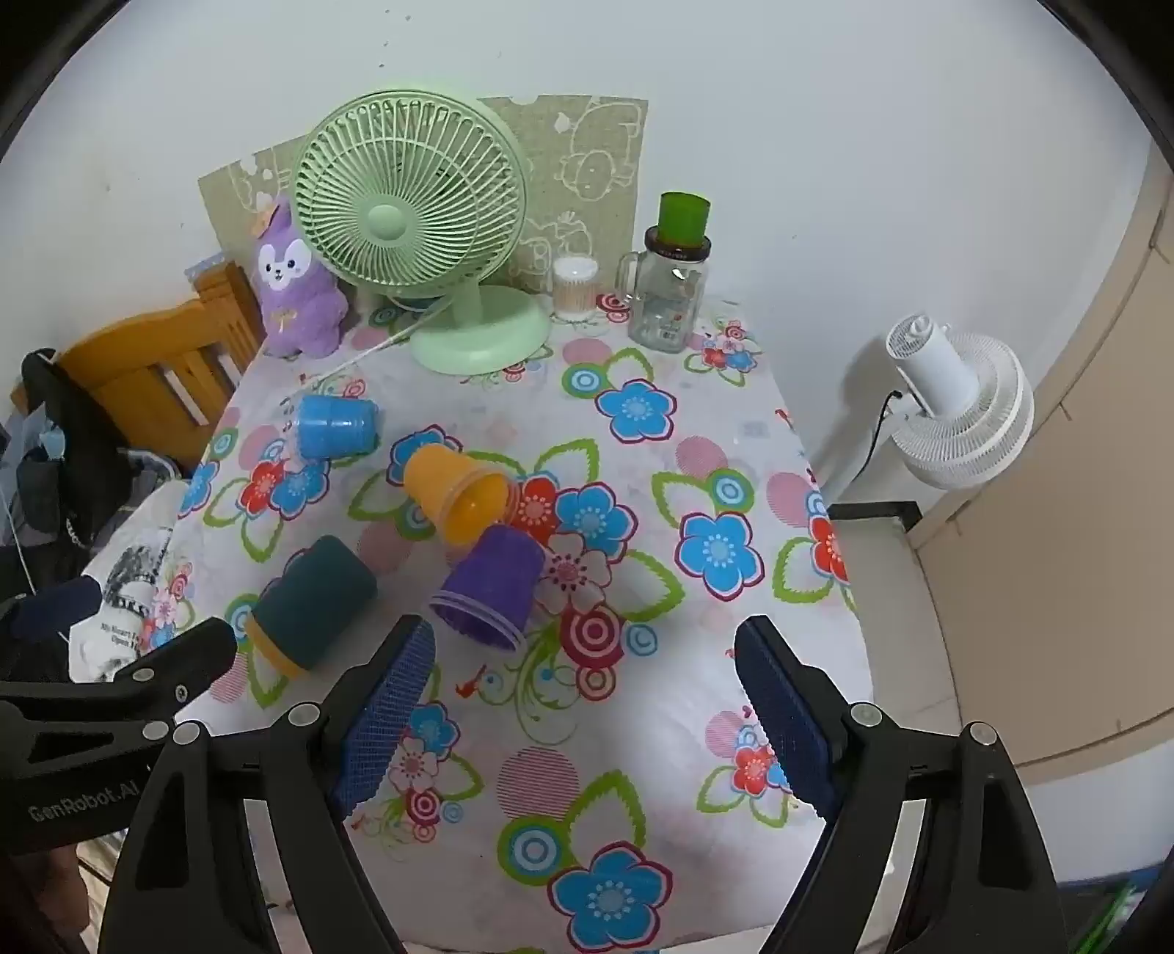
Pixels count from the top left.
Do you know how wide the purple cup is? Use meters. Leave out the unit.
0.061
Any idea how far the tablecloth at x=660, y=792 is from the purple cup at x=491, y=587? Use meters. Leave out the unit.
0.190
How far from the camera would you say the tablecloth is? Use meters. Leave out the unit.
0.271
